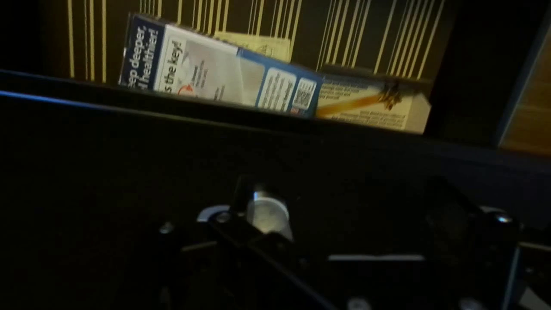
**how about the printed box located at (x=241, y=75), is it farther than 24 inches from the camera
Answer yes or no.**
No

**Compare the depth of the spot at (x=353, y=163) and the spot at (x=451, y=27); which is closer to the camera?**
spot at (x=353, y=163)

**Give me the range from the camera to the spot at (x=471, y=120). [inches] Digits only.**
15.6

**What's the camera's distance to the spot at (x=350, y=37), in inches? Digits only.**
16.8

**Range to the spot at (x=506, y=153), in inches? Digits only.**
13.0

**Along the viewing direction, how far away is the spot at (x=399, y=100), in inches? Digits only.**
18.2

